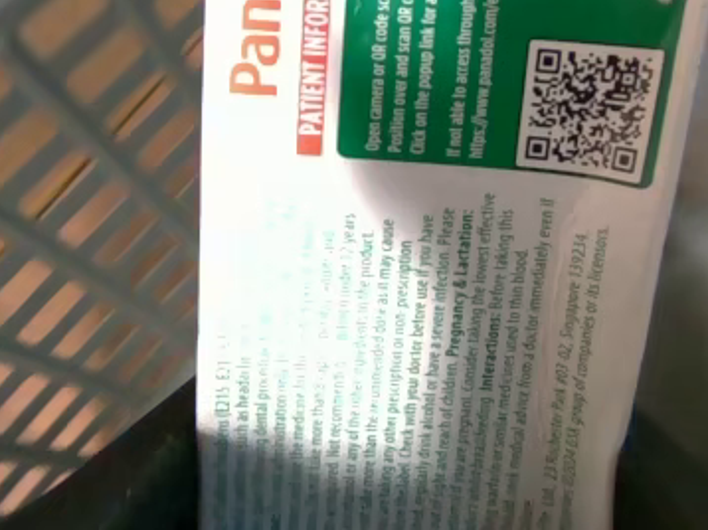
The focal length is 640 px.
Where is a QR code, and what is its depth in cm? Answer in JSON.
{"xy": [592, 84], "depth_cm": 6.3}
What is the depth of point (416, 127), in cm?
6.5
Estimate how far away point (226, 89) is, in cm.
6.6
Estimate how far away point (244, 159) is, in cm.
6.7
